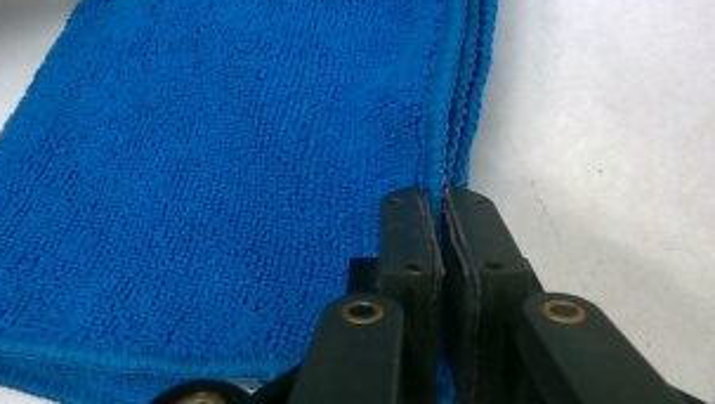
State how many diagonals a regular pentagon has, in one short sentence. A regular pentagon has five diagonals.
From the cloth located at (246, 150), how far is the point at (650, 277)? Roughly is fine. about 101 mm
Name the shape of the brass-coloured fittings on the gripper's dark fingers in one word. Round
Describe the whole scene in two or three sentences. A folded blue cloth with a fuzzy texture lies on a white surface. The dark jaws of a gripper reach in from the bottom of the view, close together at the cloth's right edge.
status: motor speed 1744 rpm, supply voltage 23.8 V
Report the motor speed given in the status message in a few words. 1744 rpm
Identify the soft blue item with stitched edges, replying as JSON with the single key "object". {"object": "cloth"}
